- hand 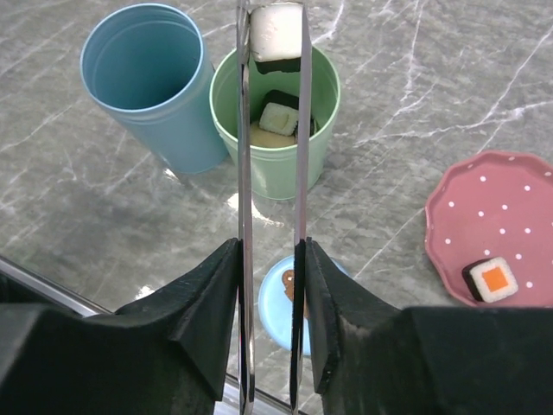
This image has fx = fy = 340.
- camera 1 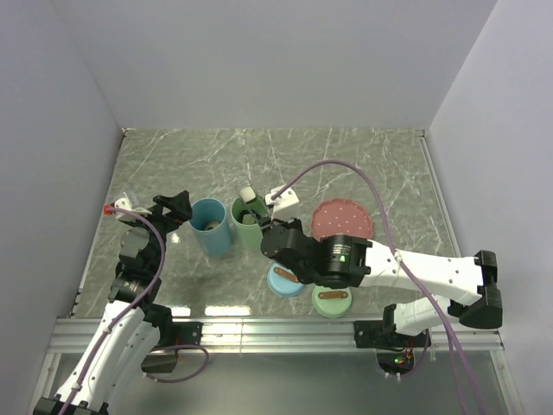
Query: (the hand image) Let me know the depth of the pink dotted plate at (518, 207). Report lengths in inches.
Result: 15.5
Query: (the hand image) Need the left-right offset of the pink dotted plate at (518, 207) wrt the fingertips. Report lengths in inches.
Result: right by 11.0
